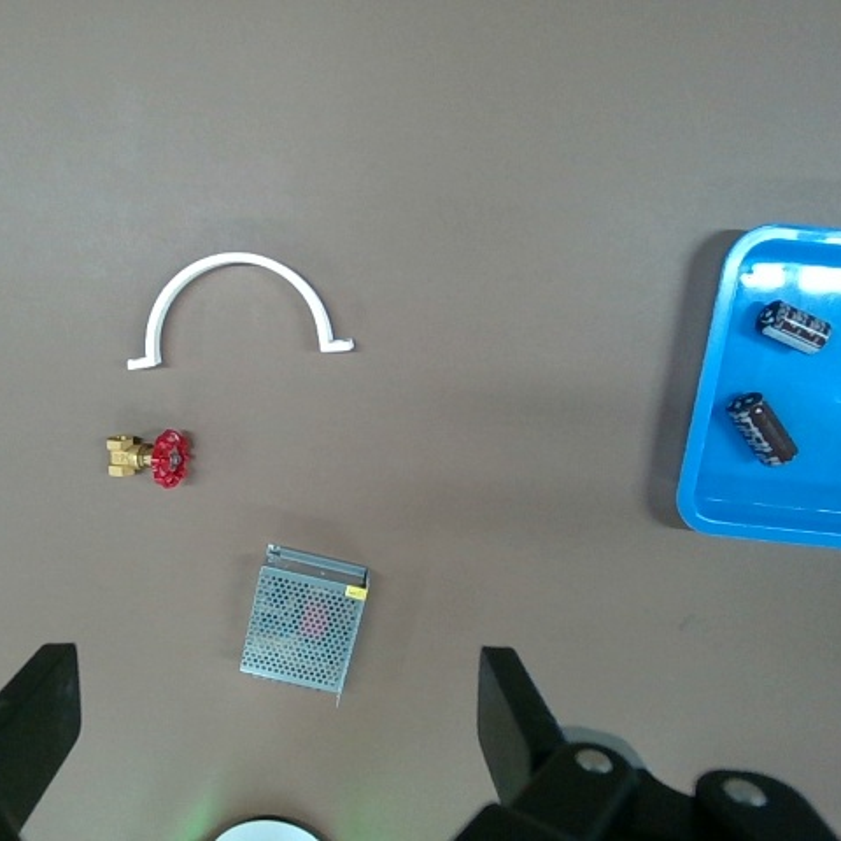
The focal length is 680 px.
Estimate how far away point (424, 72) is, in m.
0.561
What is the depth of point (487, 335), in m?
0.600
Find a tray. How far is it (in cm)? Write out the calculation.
Position in the image: (815, 500)
Opposite edges: (775, 541), (800, 228)
Span in the image = √((800 − 775)² + (541 − 228)²) = 314 px
Real span ≈ 26.4 cm
Distance from the camera = focal length × real span / span in the image = 680 × 26.4 / 314 = 57.2 cm
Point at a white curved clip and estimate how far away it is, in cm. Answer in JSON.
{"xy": [328, 346], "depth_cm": 58.6}
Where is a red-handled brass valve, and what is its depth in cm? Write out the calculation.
Position in the image: (165, 456)
Opposite edges: (109, 459), (190, 459)
Span in the image = 190 − 109 = 81 px
Real span ≈ 7.4 cm
Distance from the camera = focal length × real span / span in the image = 680 × 7.4 / 81 = 62.1 cm
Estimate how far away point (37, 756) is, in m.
0.129
